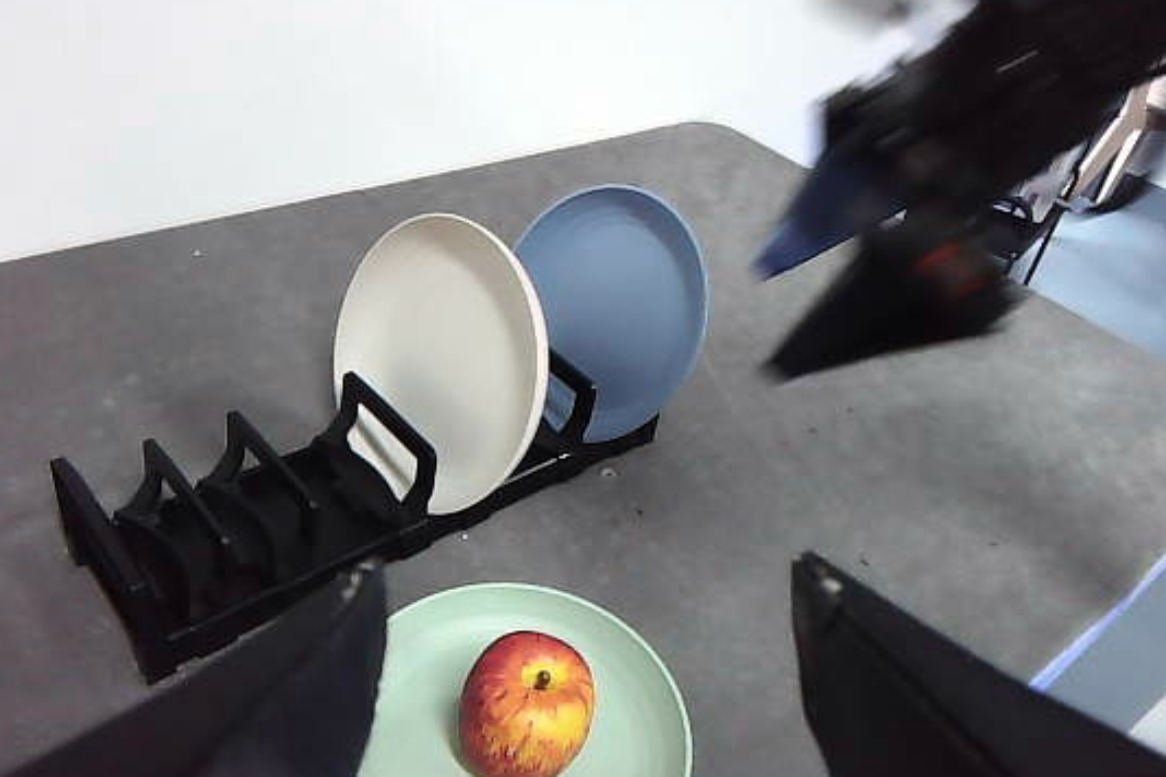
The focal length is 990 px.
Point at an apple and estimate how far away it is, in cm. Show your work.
Position in the image: (527, 692)
Endpoints: (461, 698), (589, 723)
Span in the image = √((589 − 461)² + (723 − 698)²) = 130 px
Real span ≈ 6.8 cm
Distance from the camera = focal length × real span / span in the image = 990 × 6.8 / 130 = 51.8 cm
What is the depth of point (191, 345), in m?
0.80
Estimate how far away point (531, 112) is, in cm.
116.7
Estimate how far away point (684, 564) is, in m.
0.69
